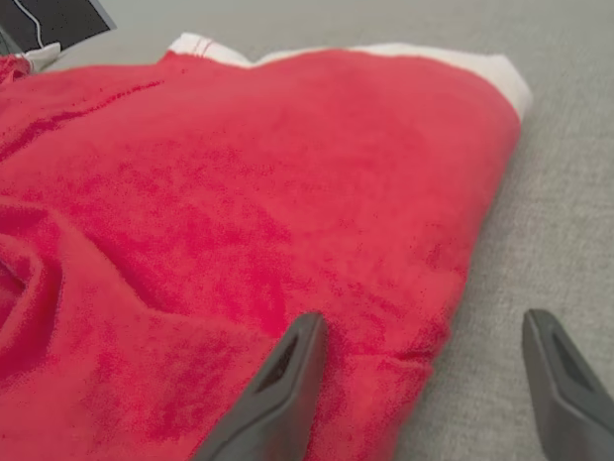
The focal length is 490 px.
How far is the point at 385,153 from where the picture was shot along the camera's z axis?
126 mm

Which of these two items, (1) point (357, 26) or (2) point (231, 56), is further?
(1) point (357, 26)

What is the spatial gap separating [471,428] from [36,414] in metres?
0.087

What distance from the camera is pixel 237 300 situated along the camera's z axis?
0.121m

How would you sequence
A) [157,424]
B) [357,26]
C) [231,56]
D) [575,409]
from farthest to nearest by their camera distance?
[357,26], [231,56], [157,424], [575,409]

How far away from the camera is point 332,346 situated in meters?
0.105

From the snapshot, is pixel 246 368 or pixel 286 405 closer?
pixel 286 405

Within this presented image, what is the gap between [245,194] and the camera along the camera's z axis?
134 mm

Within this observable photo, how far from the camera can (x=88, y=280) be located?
123mm

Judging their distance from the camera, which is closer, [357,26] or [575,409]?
[575,409]

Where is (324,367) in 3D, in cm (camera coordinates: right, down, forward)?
(0.3, 2.8, 10.1)

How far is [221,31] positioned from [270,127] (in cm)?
26.4

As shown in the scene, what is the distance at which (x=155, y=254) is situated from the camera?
0.440 feet

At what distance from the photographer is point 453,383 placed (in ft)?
0.353

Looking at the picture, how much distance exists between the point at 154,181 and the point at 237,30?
252 millimetres

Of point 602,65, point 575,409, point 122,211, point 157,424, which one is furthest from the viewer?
point 602,65

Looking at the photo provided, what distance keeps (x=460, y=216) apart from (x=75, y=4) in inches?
80.06

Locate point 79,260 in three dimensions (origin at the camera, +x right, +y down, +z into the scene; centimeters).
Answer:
(-5.1, 0.7, 12.6)

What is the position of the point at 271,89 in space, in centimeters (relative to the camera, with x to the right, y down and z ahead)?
(-0.9, -4.0, 15.1)

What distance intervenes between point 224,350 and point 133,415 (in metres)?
0.021

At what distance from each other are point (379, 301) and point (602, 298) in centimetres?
5.4

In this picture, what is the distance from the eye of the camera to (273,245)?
125mm

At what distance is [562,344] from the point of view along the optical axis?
0.278ft
